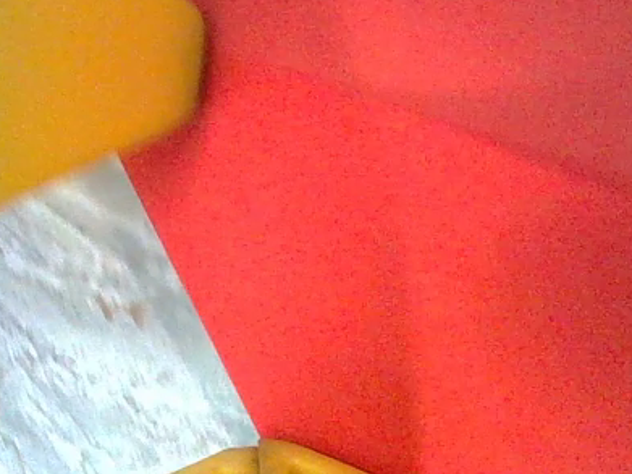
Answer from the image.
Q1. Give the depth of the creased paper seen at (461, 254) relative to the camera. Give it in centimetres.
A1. Roughly 7.2 centimeters from the viewpoint.

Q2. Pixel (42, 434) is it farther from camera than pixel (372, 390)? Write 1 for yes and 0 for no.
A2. 1

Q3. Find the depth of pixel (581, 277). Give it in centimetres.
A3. Estimated at 6.7 centimeters.

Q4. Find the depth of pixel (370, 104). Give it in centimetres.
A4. About 7.4 centimeters.

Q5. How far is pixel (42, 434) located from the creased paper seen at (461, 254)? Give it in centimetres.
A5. Looks like 9.7 centimeters.

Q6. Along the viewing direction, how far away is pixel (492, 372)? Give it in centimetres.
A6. Roughly 7.3 centimeters.

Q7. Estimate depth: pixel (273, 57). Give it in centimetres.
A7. 7.9 centimeters from the camera.

